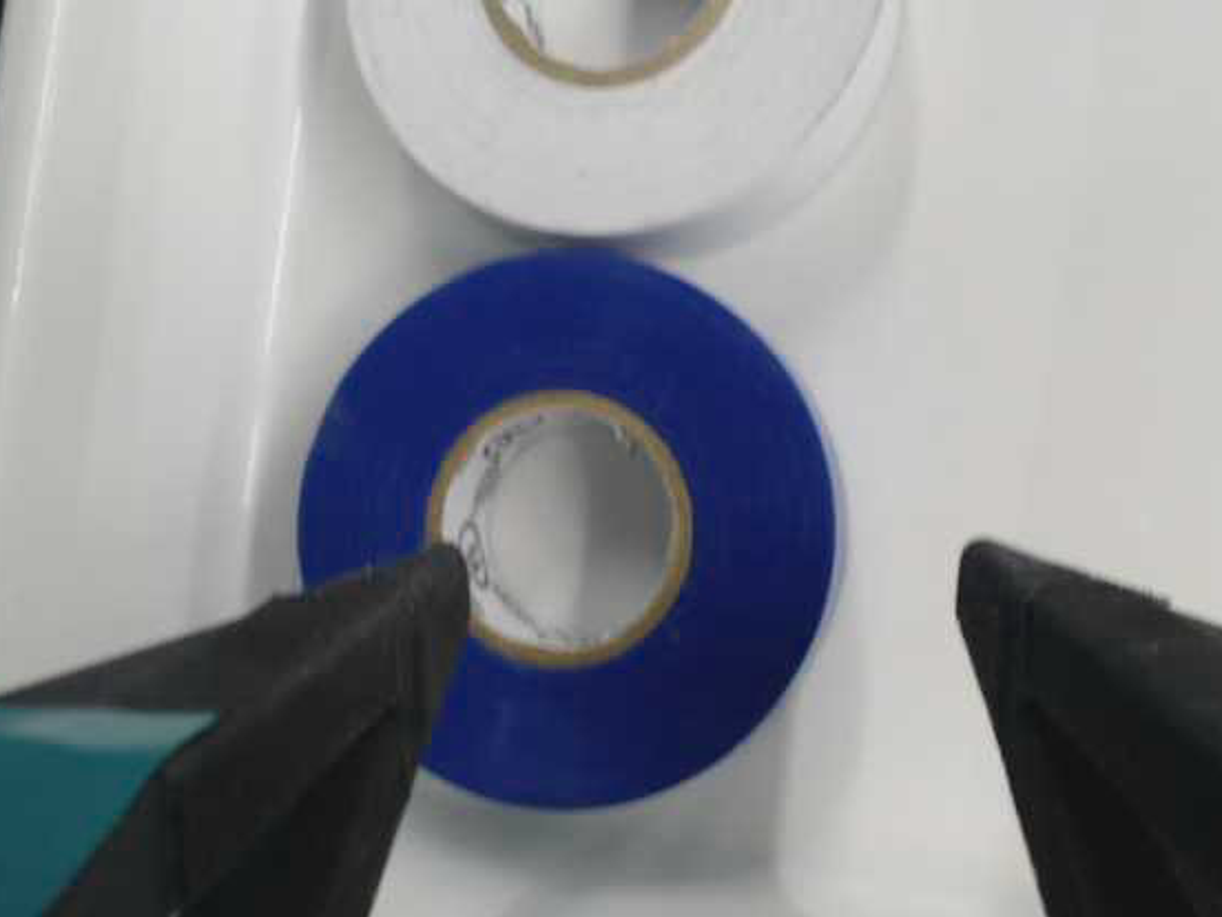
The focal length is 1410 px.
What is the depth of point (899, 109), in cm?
20.0
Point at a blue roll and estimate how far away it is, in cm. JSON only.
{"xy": [744, 510], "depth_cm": 18.7}
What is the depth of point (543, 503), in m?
0.207
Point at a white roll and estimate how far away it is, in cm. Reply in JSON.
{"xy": [636, 176], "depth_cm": 18.3}
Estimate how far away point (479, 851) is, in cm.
20.7
